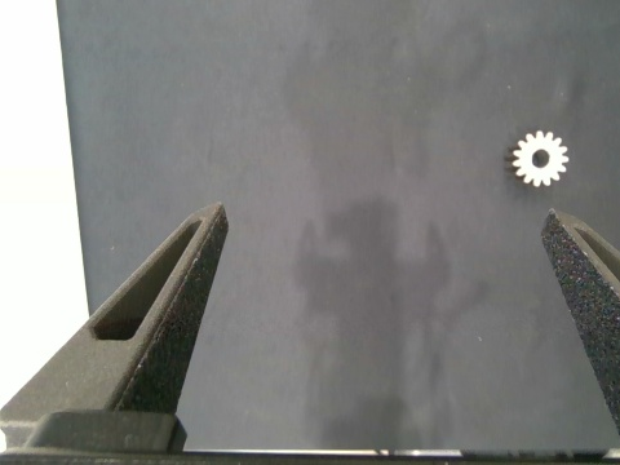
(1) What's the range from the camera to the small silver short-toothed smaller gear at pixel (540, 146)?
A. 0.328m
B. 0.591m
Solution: A
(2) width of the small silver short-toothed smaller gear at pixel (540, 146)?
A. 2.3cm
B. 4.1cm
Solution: B
